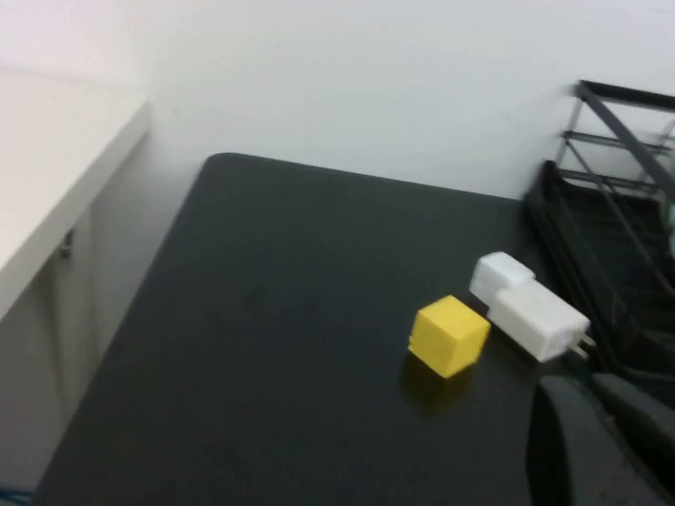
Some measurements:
is the surface at (270, 186) more distant from the lens than the surface at (628, 329) Answer: Yes
How far is the surface at (270, 186) to the surface at (618, 266), in mm? Answer: 345mm
is the yellow cube at (448, 335) more distant from the lens than the surface at (402, 211) Answer: No
Which is nearest the camera out of the surface at (141, 128) and the white charger at (528, 309)? Answer: The white charger at (528, 309)
Out of the surface at (654, 199) and the surface at (618, 266), which is closer in? Answer: The surface at (618, 266)
Give me the range from the camera to the surface at (373, 216). Give it in mm. Answer: 628mm
